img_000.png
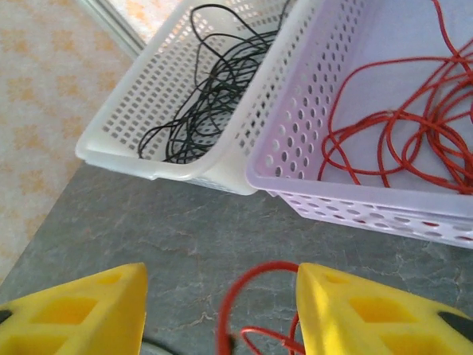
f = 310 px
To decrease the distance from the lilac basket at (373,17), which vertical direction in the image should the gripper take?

up

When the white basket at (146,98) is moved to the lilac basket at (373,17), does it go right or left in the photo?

right

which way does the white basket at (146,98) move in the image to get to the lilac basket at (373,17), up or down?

up

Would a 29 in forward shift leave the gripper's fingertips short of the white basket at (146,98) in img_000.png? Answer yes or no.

no

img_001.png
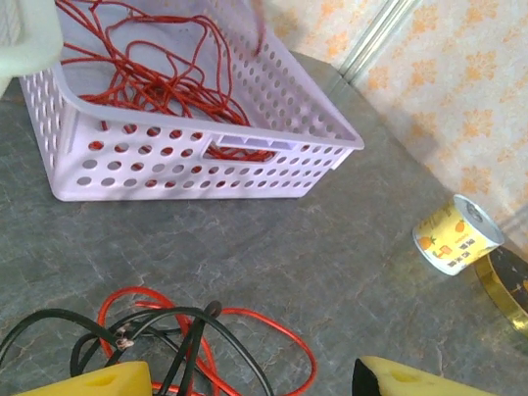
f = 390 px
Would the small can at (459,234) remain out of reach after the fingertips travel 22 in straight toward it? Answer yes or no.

no

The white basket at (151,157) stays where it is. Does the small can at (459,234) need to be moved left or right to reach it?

left

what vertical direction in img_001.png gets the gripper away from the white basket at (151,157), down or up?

down

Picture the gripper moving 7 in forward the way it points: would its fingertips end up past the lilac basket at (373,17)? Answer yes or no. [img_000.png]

no

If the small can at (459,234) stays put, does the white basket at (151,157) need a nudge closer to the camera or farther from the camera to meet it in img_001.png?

farther

